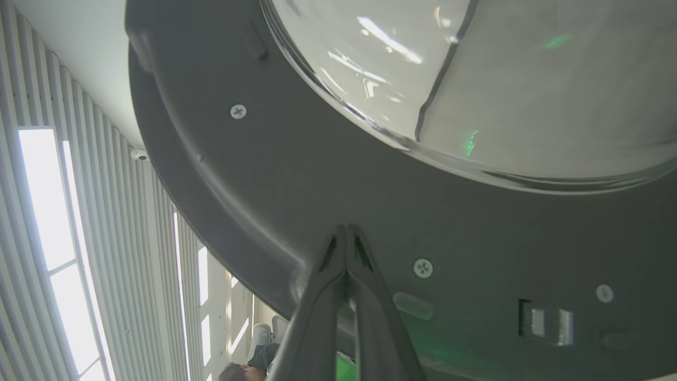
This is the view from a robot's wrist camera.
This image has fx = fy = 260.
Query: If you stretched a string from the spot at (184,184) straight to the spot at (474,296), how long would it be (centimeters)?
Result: Close to 12.5 cm.
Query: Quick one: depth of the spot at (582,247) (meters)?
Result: I'd say 0.109 m.
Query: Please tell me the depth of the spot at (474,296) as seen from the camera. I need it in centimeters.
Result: Depth: 10.2 cm.
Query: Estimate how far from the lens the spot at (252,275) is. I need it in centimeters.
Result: 10.0 cm from the camera.
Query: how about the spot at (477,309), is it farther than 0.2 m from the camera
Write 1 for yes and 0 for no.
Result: 0
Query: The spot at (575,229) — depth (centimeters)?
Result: 11.4 cm from the camera.
